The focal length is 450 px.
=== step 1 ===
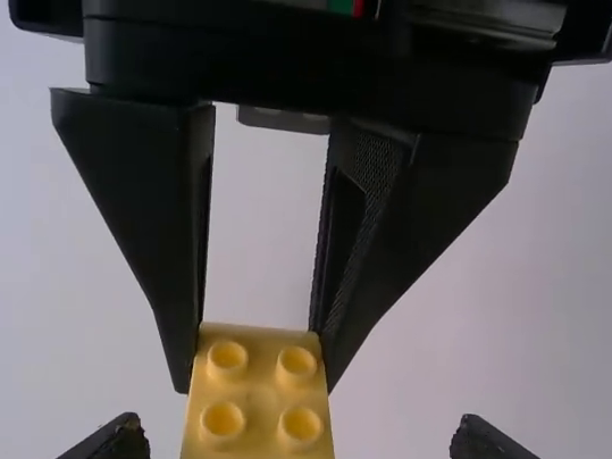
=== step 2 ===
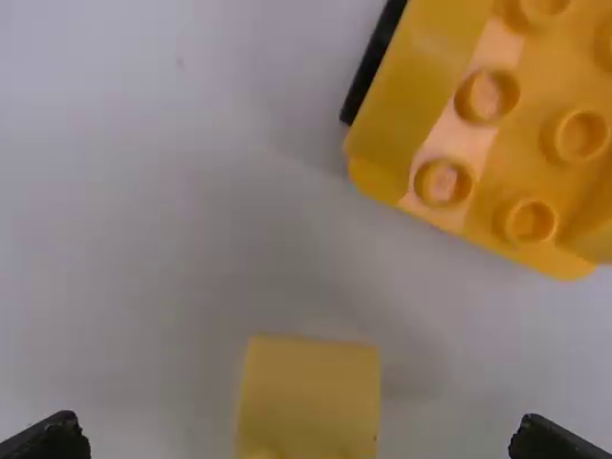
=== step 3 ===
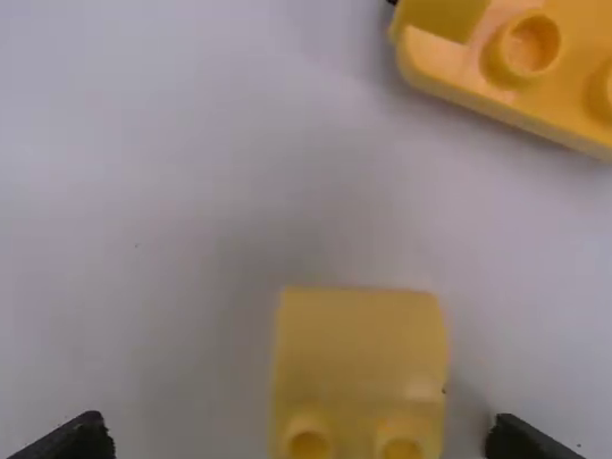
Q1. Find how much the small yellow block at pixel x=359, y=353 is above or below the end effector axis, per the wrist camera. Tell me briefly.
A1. Offset is 26 millimeters up.

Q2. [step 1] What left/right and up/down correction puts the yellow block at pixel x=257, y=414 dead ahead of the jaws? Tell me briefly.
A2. 8 millimeters to the left and 6 millimeters up, roughly.

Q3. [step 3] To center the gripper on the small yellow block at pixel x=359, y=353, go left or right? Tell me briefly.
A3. Right, no doubt.

